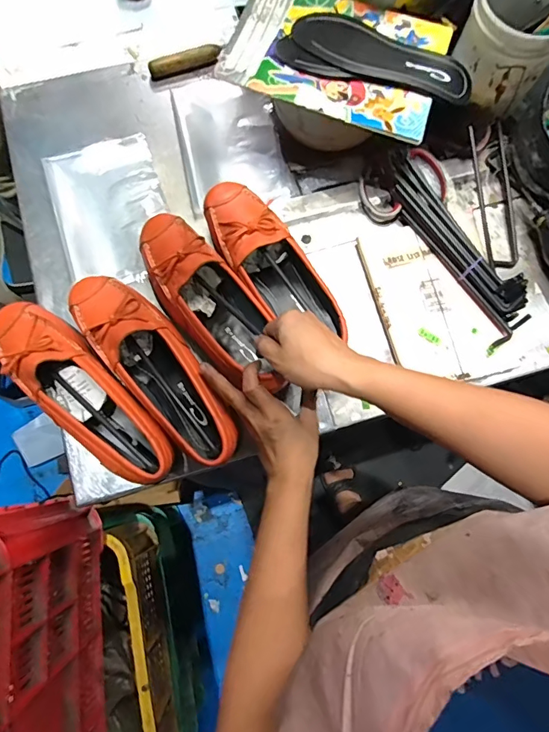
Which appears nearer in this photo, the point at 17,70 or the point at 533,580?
the point at 533,580

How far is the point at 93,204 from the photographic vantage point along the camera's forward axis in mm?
553

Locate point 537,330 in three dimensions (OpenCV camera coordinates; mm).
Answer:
(330, -45, 539)

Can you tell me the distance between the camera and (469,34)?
1.680 feet

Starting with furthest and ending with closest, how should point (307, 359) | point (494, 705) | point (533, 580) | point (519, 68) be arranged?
point (519, 68)
point (307, 359)
point (533, 580)
point (494, 705)

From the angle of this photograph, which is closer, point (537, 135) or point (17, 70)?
point (537, 135)

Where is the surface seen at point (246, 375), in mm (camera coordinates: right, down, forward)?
(-27, 10, 418)

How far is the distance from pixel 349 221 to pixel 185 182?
221mm

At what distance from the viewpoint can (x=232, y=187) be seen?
51.0 cm

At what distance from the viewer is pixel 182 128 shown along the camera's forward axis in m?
0.580

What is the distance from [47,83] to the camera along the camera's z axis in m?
0.595

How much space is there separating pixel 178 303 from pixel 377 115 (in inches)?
12.36

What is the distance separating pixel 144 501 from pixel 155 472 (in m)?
0.678

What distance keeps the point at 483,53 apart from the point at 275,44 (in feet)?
0.806

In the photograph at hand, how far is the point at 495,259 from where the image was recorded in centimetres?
56.5

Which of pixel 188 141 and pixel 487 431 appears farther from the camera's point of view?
pixel 188 141

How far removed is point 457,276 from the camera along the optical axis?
536 millimetres

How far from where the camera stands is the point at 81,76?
0.600 metres

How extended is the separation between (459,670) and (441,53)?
2.026 ft

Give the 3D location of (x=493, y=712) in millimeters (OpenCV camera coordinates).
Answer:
(94, 148, 184)

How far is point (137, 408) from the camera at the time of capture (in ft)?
1.473

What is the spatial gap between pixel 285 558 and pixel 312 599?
0.433ft

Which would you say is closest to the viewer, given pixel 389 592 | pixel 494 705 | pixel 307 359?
pixel 494 705
